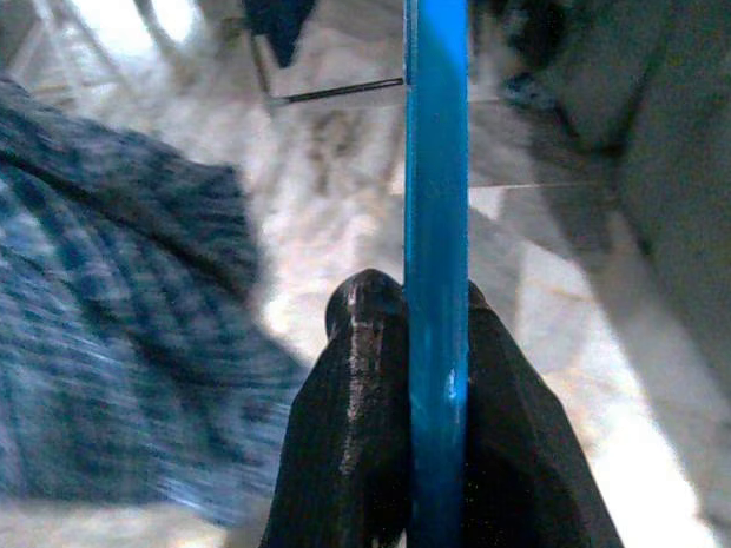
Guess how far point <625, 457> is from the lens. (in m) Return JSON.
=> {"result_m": 0.739}
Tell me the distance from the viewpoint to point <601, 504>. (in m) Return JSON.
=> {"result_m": 0.055}
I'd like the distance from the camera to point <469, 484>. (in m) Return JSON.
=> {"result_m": 0.061}
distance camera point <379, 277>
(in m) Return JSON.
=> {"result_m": 0.088}
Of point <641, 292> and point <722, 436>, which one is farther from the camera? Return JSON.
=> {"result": "point <641, 292>"}
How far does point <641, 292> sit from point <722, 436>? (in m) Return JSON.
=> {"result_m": 0.255}
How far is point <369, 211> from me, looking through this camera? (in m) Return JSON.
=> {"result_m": 0.999}
